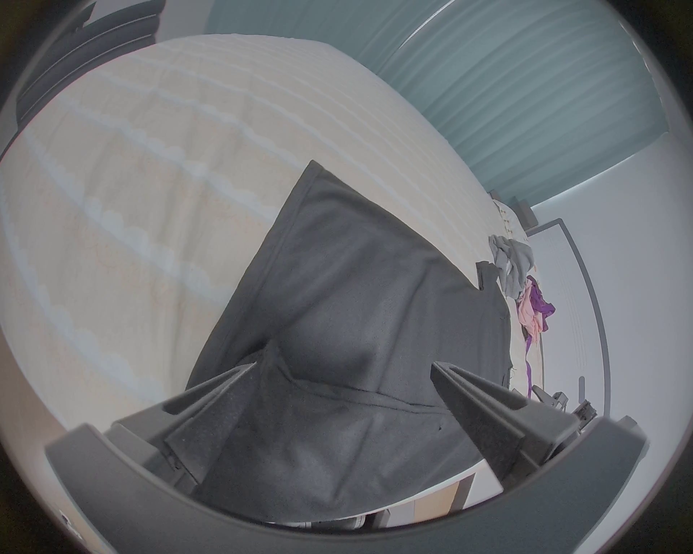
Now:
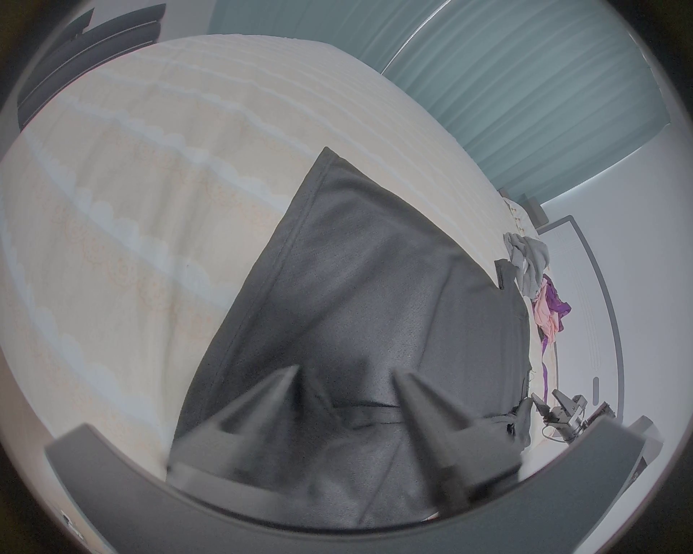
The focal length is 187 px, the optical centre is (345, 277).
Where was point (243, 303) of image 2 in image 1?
[237, 301]
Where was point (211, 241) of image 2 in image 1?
[210, 248]
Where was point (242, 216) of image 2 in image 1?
[236, 226]
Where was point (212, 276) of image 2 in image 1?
[211, 279]
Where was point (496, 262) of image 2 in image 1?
[477, 264]
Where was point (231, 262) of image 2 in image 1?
[227, 266]
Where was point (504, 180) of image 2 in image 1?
[496, 182]
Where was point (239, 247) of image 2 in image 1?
[234, 254]
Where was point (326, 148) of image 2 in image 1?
[312, 161]
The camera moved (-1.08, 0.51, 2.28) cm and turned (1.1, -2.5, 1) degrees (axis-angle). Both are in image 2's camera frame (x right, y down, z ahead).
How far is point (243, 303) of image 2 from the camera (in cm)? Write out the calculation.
In image 1: (237, 301)
Lens distortion: too large to triangulate
Estimated depth ≈ 9.5 cm
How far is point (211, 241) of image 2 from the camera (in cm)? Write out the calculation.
In image 1: (210, 248)
Lens distortion: too large to triangulate
Estimated depth ≈ 9.6 cm
